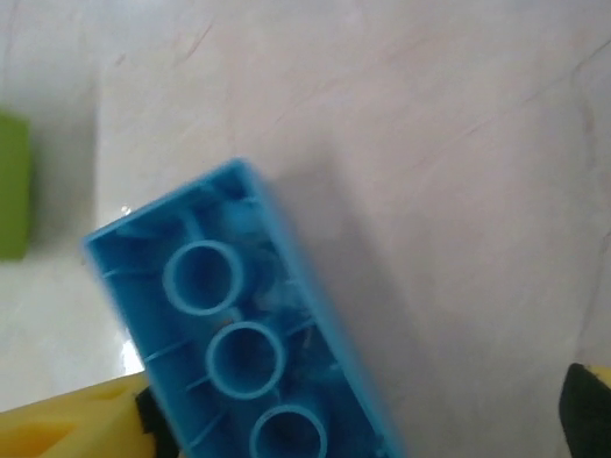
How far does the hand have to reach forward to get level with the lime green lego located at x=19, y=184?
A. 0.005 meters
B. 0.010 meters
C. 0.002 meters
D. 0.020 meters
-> D
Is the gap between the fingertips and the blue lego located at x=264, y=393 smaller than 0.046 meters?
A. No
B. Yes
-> B
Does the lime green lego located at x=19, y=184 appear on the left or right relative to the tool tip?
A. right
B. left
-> B
